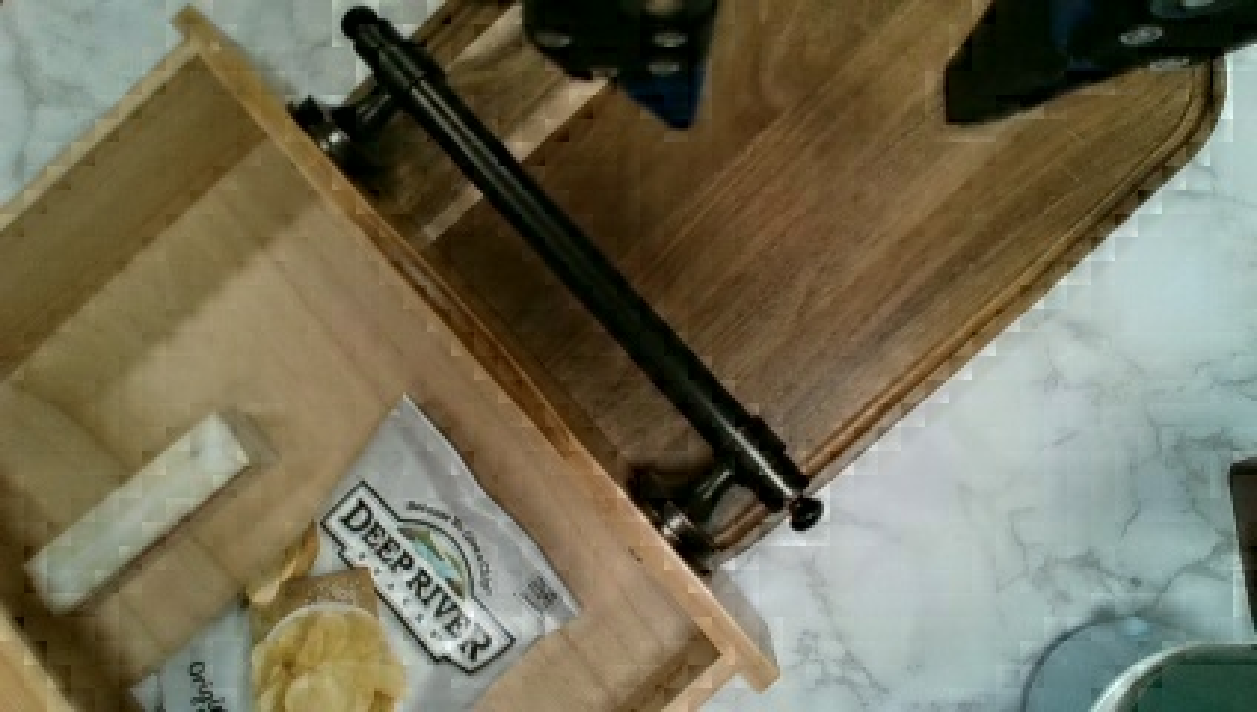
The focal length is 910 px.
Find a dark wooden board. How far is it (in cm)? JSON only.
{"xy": [890, 253], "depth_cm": 45.0}
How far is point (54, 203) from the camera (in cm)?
40.8
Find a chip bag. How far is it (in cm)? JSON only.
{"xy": [369, 591], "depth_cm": 41.0}
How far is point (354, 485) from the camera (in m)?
0.426
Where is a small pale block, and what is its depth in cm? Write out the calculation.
Location: (134, 514)
Edges: (124, 481), (166, 535)
Size in the image = sqrt((166 - 124)^2 + (535 - 481)^2) = 68 px
True size ≈ 3.1 cm
Depth = focal length * true size / size in the image = 910 * 3.1 / 68 = 41.5 cm
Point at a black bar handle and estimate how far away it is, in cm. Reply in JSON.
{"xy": [594, 280], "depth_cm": 39.0}
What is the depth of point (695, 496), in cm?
37.2
